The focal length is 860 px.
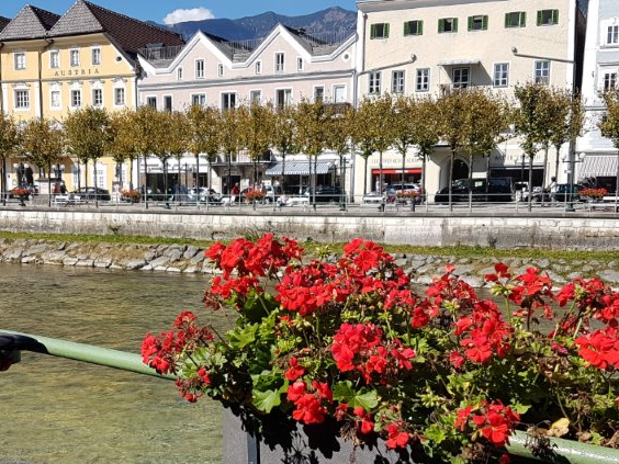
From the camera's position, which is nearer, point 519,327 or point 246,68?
point 519,327

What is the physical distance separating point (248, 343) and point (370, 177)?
49731 mm

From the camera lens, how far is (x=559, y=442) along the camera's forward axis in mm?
1994

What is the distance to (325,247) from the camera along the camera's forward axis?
10.8ft

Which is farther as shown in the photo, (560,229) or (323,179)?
(323,179)

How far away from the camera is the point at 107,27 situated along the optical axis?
59.7 metres

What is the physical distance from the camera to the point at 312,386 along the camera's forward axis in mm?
2392

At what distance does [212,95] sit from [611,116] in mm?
25965

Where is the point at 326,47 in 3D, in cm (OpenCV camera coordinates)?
(97, -1121, 5413)

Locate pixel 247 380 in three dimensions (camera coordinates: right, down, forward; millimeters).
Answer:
(-189, 450, 2597)

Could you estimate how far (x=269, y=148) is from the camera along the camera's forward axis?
47.8 m

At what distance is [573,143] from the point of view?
47671 millimetres

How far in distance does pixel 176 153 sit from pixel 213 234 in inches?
612

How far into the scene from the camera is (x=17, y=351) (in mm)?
2670

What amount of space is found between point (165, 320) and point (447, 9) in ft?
122

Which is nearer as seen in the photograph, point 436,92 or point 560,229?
point 560,229

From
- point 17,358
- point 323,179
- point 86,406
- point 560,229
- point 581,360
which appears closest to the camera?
point 581,360

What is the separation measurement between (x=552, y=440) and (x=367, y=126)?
139ft

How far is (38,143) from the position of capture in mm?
51409

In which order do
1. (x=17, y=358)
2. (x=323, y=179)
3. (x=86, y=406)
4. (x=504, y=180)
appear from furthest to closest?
(x=323, y=179), (x=504, y=180), (x=86, y=406), (x=17, y=358)

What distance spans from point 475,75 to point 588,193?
513 inches

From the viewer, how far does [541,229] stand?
31.6 metres

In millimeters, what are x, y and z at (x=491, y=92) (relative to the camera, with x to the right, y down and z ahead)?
(9889, -7579, 49095)
